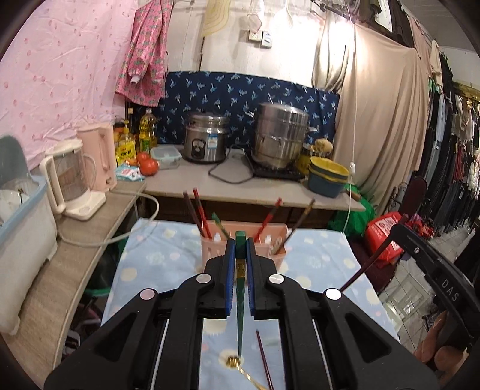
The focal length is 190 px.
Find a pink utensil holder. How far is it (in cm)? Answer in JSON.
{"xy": [274, 240], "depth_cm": 42.7}
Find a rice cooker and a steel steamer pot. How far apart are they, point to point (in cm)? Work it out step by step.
Rice cooker: at (205, 138), depth: about 88.2 cm
Steel steamer pot: at (280, 135), depth: about 81.7 cm
Offset across the image: about 36.1 cm
Depth offset = 88.2 - 81.7 = 6.5 cm
Distance = sqrt(offset across the image^2 + depth offset^2) = sqrt(36.1^2 + 6.5^2) = 36.7 cm
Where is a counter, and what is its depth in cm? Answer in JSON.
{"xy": [240, 186], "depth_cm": 80.8}
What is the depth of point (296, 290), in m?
0.068
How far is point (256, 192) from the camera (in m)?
0.780
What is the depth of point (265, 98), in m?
1.058
